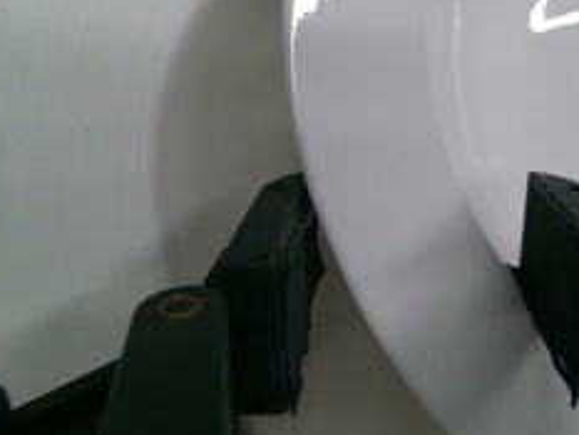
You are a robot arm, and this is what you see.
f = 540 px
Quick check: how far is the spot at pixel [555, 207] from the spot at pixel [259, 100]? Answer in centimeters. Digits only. 7.1
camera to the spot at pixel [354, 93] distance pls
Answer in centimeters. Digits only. 8.9
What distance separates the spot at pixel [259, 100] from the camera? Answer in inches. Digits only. 4.9
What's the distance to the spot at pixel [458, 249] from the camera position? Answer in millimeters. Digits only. 89
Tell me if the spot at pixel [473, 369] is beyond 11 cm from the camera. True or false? False.
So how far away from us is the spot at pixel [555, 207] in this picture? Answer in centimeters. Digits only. 7.8
